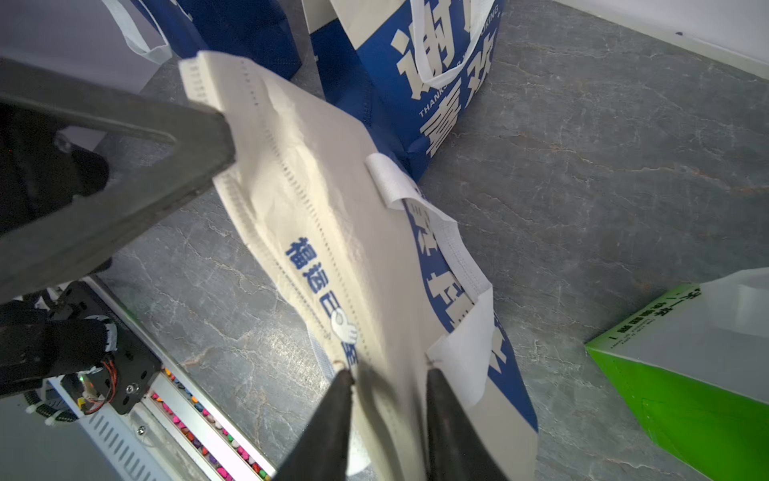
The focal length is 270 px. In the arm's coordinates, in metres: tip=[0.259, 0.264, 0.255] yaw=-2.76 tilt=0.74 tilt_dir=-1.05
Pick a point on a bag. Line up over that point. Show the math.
Bag: at (404, 72)
Where the gripper would land: (388, 387)
Error right in the picture: about 0.003 m
Error up in the picture: about 0.204 m
Picture right, in the arm's axes = (cos(yaw), sin(yaw)) = (cos(-2.76), sin(-2.76)) = (-0.928, -0.372)
Picture up, in the arm's axes = (-sin(yaw), cos(yaw)) = (0.372, -0.928)
Move = error right * picture right + error up * picture up = 0.003 * (-0.928, -0.372) + 0.204 * (0.372, -0.928) = (0.073, -0.190) m
Target = tip + move = (0.259, 0.264) + (0.073, -0.190) = (0.332, 0.074) m
Length of the move = sqrt(0.073^2 + (-0.190)^2) = 0.204 m
Lined up before moving (within 0.02 m)? 0.204 >= 0.02, so no
